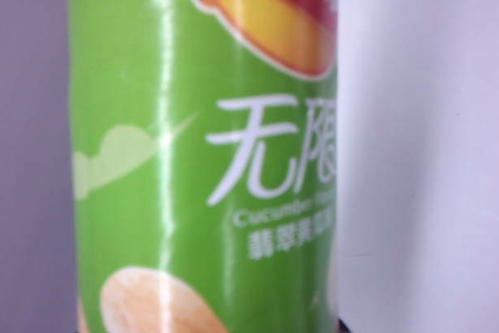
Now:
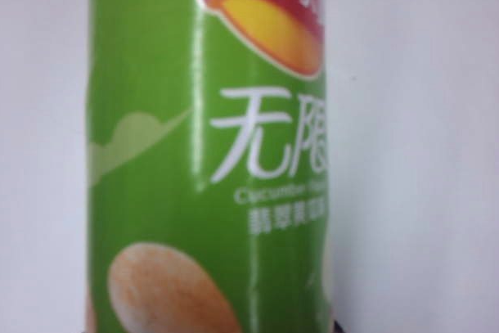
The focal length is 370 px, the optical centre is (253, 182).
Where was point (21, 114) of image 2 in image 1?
hidden
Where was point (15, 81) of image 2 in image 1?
hidden
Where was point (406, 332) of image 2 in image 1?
out of view
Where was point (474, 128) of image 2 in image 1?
out of view
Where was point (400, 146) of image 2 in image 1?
out of view
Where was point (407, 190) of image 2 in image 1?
out of view
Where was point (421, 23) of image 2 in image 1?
out of view
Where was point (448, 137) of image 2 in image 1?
out of view
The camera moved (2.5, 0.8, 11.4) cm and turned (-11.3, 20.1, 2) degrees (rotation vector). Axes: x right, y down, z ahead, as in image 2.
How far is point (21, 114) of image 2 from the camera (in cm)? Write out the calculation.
In image 1: hidden, so can't triangulate
Depth ≈ 22.7 cm
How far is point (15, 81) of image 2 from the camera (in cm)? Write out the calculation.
In image 1: hidden, so can't triangulate
Depth ≈ 23.0 cm
